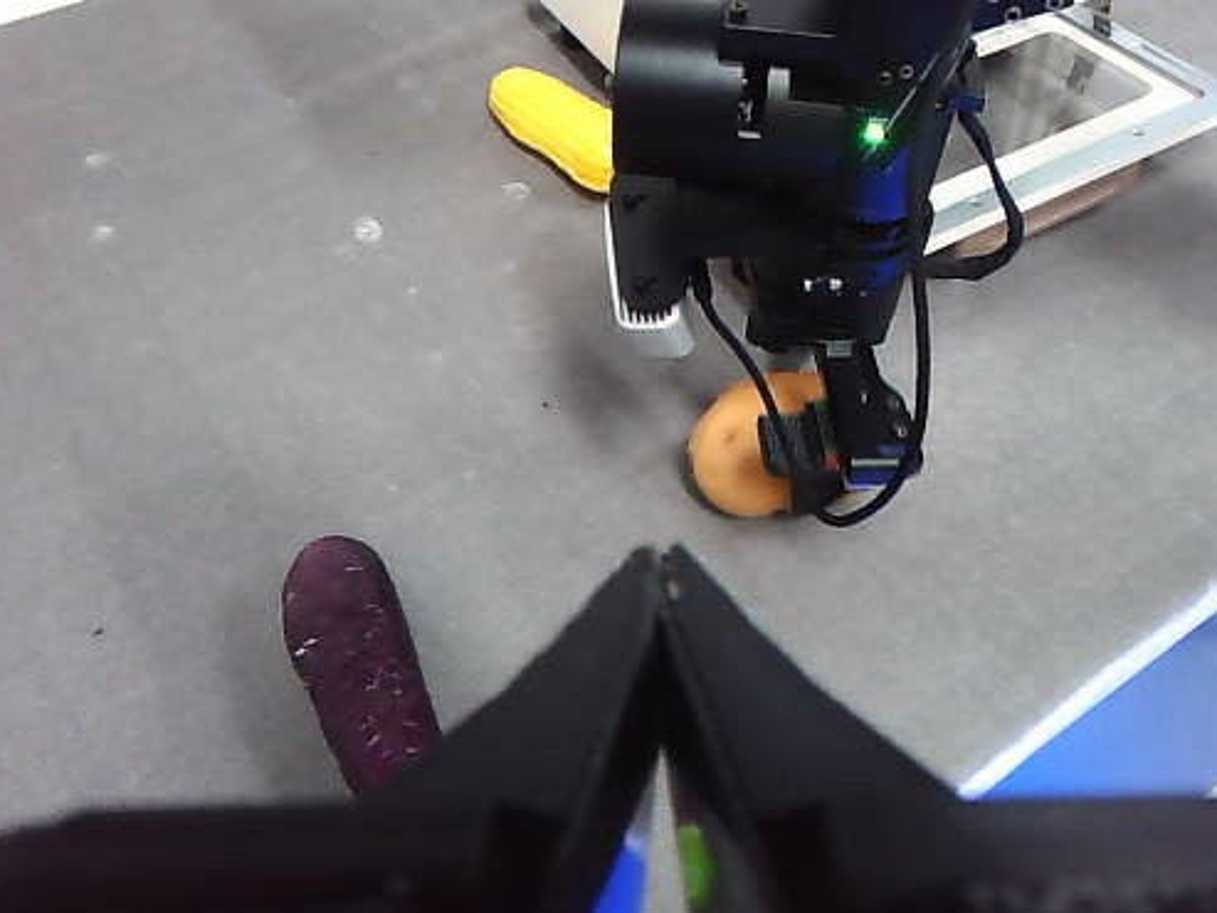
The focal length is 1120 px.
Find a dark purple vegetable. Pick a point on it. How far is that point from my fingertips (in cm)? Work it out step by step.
Where the fingertips would meet: at (666, 625), depth ~ 12.3 cm
Dark purple vegetable: at (354, 657), depth ~ 42.3 cm
Forward = object depth - fingertip depth = 42.3 - 12.3 = 30.0 cm
Right of the fingertips ~ -11.5 cm
Down from the fingertips ~ 8.4 cm
Straight-line distance = sqrt(forward**2 + right**2 + down**2) = sqrt(30.0**2 + (-11.5)**2 + 8.4**2) = 33.2 cm
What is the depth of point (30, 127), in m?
0.708
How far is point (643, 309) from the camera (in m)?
0.420
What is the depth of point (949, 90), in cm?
34.7
